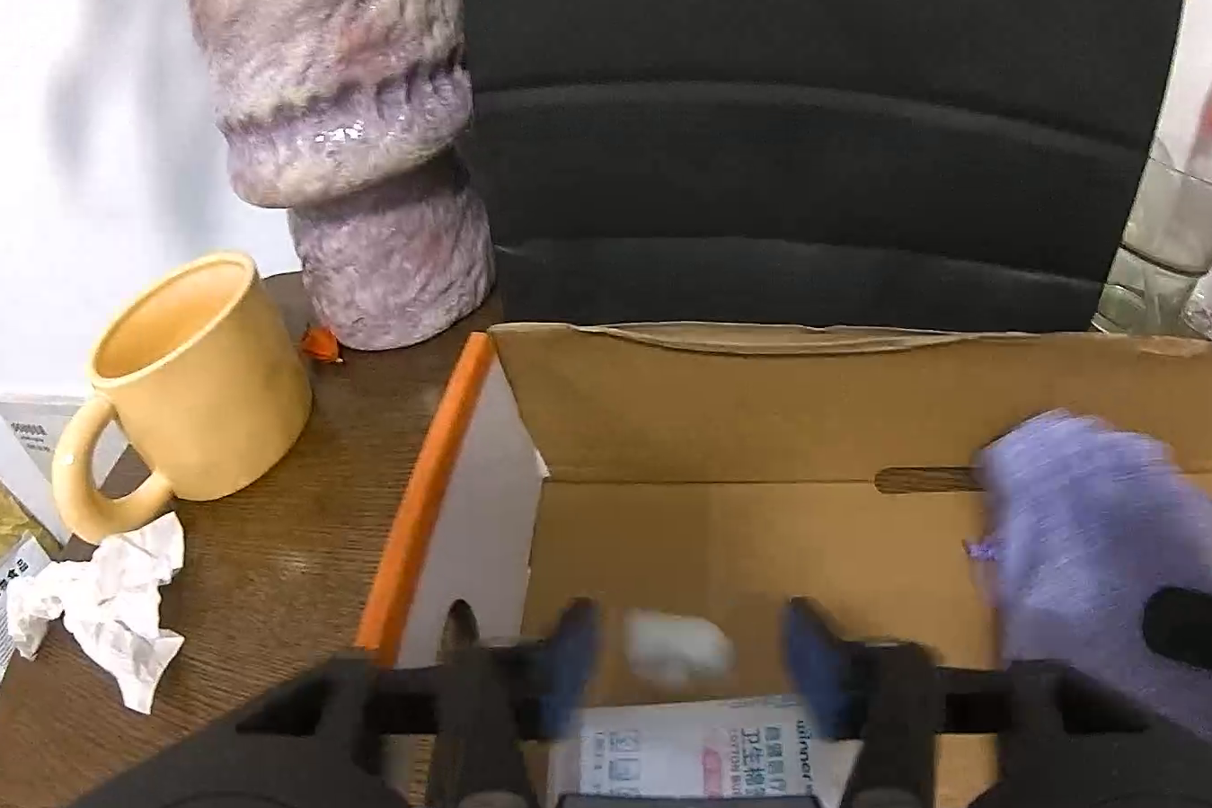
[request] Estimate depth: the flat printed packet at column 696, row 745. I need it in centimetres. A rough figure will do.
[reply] Approximately 14cm.
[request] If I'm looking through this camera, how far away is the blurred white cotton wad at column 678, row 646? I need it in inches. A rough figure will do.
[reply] Depth: 8in.
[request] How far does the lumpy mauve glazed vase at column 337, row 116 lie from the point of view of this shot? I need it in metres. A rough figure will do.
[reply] 0.22m, roughly.
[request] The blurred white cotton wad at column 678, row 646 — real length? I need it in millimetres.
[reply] Probably 35mm.
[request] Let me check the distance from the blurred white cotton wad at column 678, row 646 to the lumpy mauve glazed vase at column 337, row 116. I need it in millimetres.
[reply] Looks like 238mm.
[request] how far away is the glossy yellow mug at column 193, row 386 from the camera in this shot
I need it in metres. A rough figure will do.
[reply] Estimated at 0.21m.
